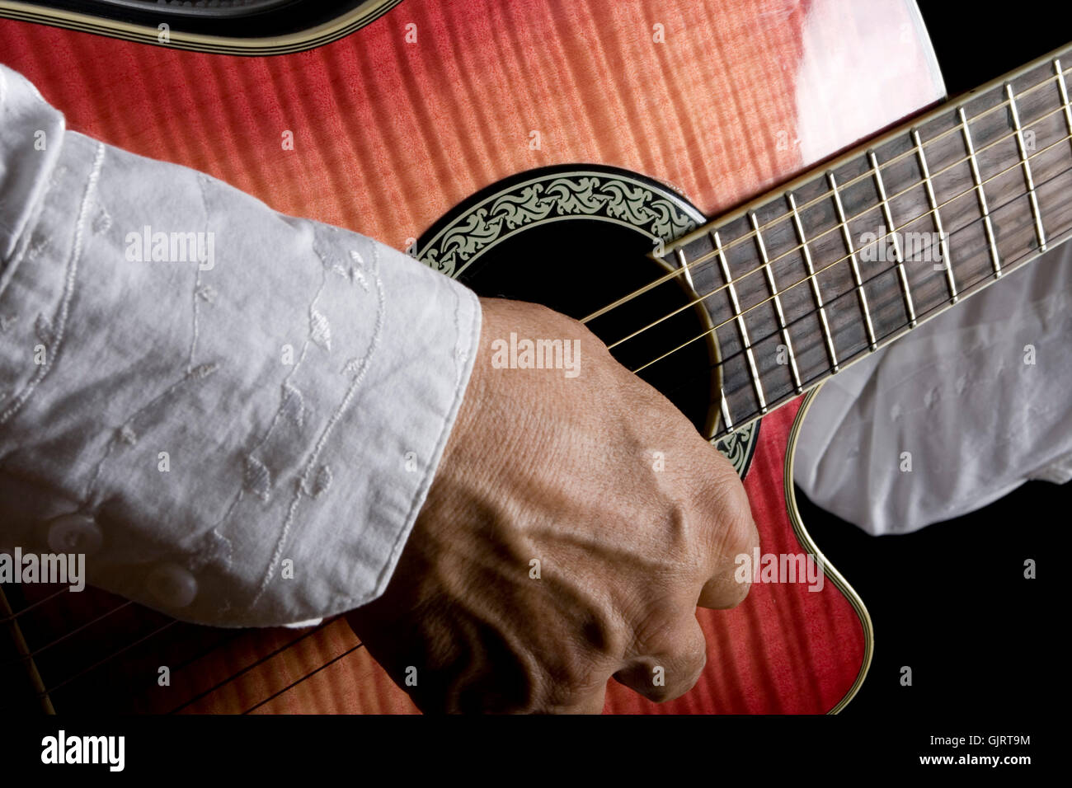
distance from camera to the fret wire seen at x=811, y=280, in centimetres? 36.1cm.
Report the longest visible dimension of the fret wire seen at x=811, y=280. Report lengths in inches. 2.2in.
